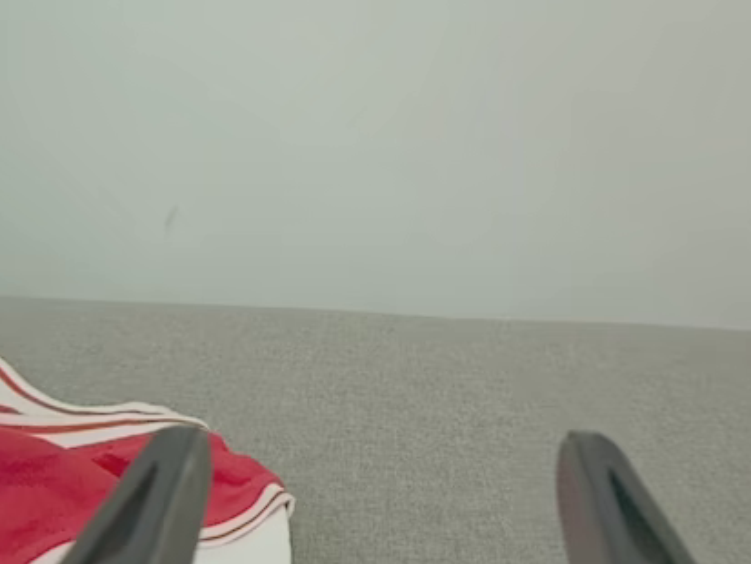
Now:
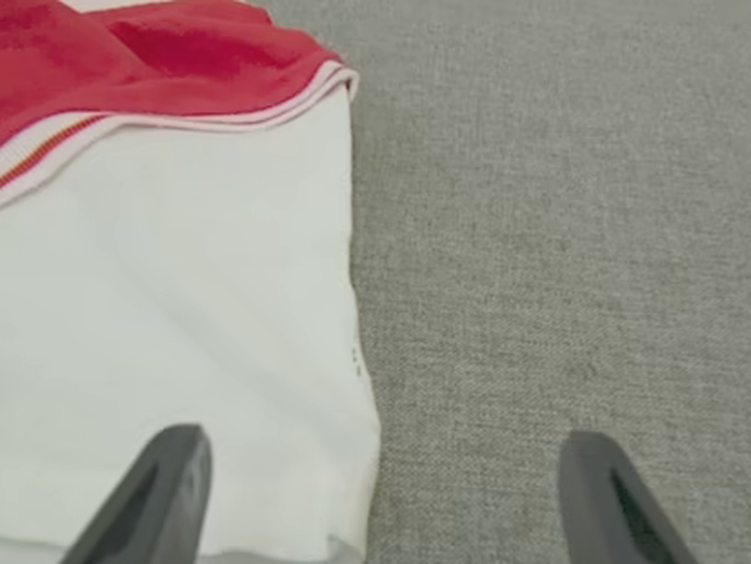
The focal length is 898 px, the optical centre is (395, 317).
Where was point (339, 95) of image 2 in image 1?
[280, 513]
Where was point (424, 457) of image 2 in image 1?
out of view
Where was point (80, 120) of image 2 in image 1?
hidden
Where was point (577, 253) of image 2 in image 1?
out of view
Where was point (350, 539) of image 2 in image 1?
out of view
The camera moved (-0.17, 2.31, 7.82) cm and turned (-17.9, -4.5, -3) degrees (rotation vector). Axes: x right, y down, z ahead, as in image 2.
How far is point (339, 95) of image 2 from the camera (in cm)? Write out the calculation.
In image 1: (280, 513)
Lens distortion: small
With the camera's turn undone = (280, 513) rotated by (17.9, 4.5, 3) degrees = (350, 224)
Parallax in y = 224 − 95 = 129 px
Pixels from centre = 224 − 317 = -93 px
Depth = (focal length × move down − pixels from centre × move ahead) ÷ parallax = (898 × 2.31 − (-93) × 7.82) ÷ 129 = (2074.38 − (-727.26)) ÷ 129 = 2801.64 ÷ 129 = 21.7 cm
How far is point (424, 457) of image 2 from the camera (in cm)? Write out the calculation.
In image 1: out of view, so can't triangulate
Estimated depth ≈ 17.5 cm
